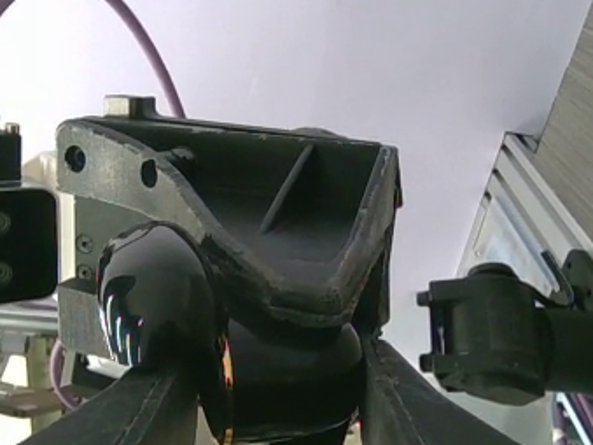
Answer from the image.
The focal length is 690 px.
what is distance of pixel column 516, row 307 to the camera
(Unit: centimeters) 46.5
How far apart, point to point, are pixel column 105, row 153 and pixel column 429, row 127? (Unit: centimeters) 58.2
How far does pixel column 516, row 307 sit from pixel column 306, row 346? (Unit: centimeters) 37.3
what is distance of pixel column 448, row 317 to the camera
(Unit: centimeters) 47.5
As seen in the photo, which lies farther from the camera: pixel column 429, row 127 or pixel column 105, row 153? pixel column 429, row 127
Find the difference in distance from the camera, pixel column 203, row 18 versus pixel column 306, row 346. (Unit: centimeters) 54.1
